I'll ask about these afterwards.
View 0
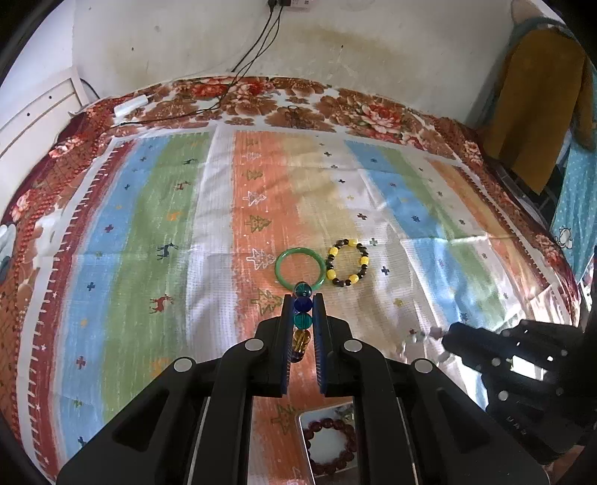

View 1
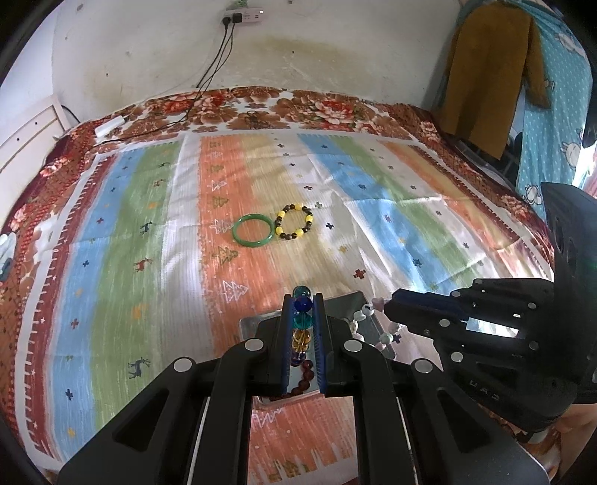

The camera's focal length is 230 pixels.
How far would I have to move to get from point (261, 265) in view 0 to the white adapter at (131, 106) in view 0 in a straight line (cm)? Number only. 82.6
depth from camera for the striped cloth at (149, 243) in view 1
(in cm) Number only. 32.5
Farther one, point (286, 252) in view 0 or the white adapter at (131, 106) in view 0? white adapter at (131, 106) in view 0
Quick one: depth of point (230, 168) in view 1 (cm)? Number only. 51.2
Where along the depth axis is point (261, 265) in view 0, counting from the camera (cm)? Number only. 32.1
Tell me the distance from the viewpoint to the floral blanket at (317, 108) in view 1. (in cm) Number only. 85.9
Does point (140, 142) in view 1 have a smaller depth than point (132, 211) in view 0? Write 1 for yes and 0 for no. 0
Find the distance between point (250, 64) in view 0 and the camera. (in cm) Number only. 67.7
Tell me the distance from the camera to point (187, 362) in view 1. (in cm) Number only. 6.6
